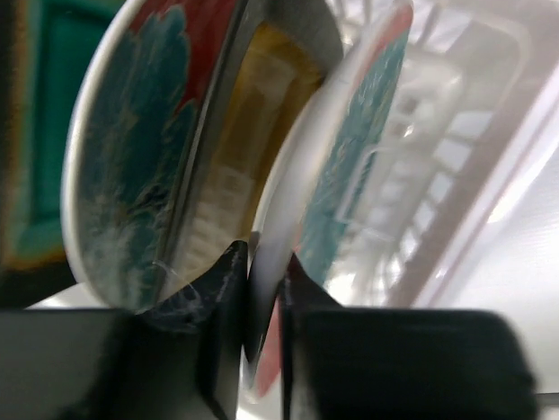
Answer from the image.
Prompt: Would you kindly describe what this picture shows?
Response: A close-up, slightly blurry view shows a dark gripper at a white rack holding upright plates with teal and red patterns.

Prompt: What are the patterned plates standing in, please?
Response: A white rack

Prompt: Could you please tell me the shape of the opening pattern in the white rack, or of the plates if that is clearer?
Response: The plates are round

Prompt: How far into the scene is the point at (416,47), counting from the camera, in cm?
Response: 27.0 centimeters

Prompt: What's the camera's distance to the spot near (53,102), in cm?
Response: 18.2 centimeters

Prompt: Say which is nearer to the lens: the point at (146,9) or the point at (207,30).
Response: The point at (146,9)

Prompt: I want to know how far the point at (538,83) is from the camera. (in cm)
Response: 14.7 centimeters

